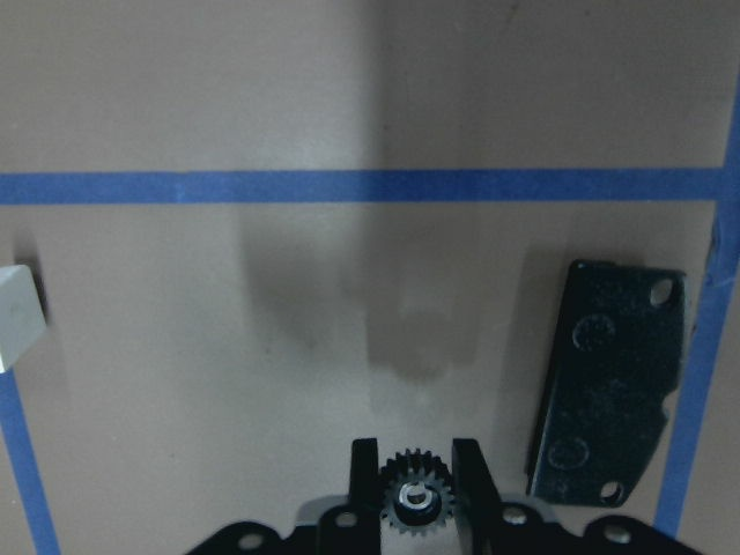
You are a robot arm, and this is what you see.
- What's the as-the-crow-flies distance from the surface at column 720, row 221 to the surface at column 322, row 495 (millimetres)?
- Around 166 mm, point to point.
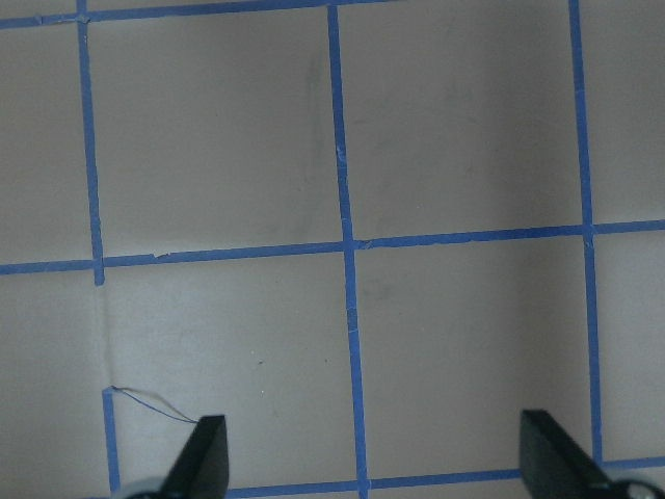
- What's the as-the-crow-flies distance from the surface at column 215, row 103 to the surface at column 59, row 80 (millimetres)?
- Around 154 mm, point to point.
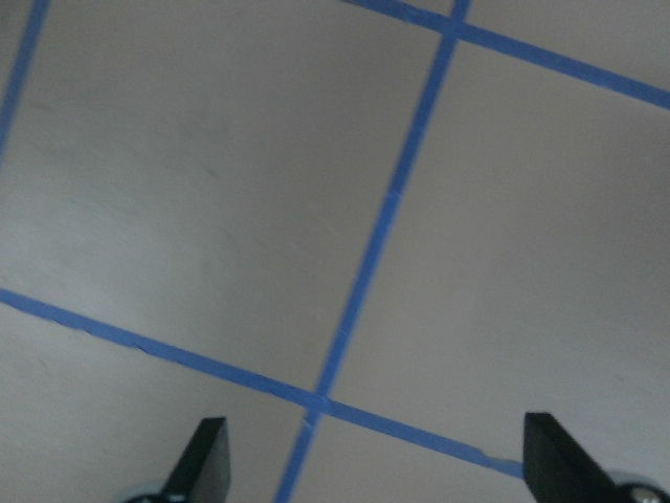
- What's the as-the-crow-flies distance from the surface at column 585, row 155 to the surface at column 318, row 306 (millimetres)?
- Around 185 mm, point to point.
